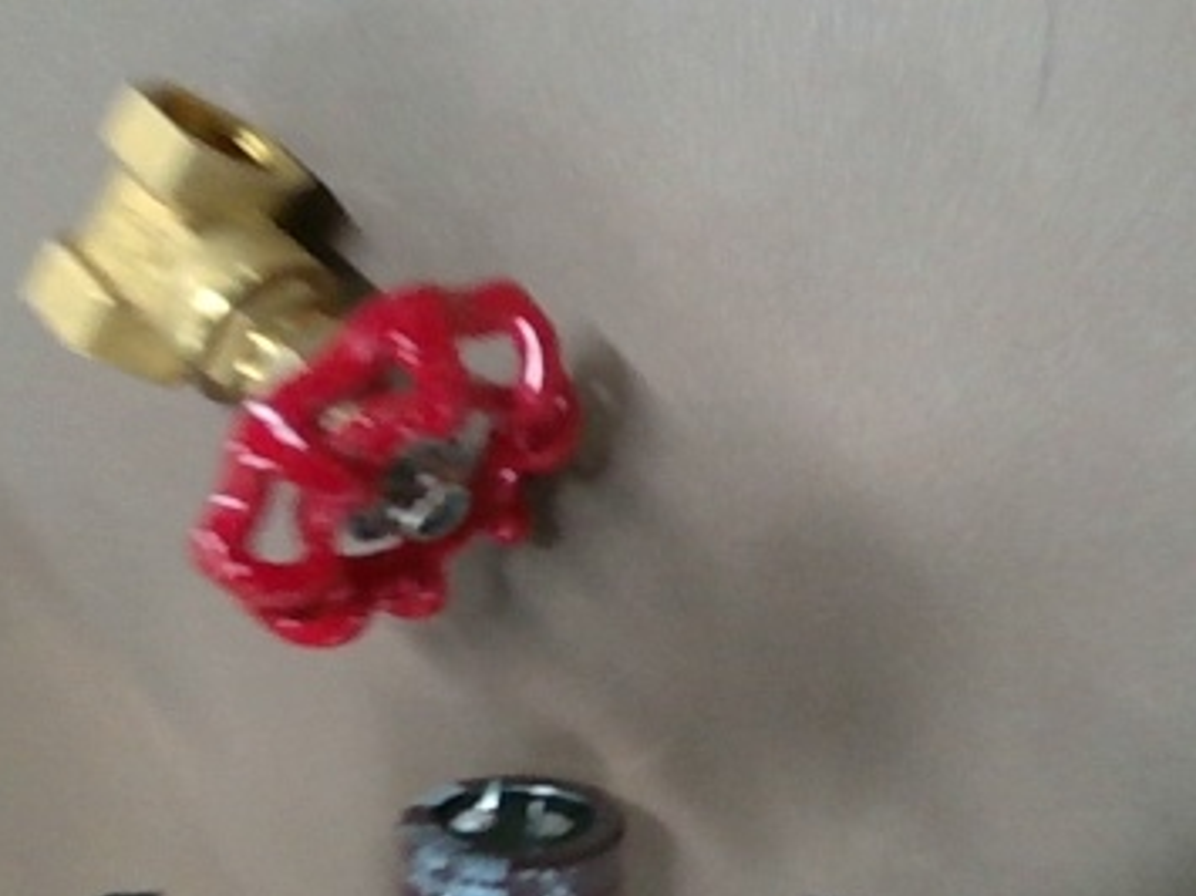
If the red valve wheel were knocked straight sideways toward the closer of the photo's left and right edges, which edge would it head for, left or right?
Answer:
left
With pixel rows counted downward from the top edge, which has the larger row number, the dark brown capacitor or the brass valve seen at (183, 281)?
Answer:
the dark brown capacitor
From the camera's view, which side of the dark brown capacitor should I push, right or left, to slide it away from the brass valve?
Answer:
left
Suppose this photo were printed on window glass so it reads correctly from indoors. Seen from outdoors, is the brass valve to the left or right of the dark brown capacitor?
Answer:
right
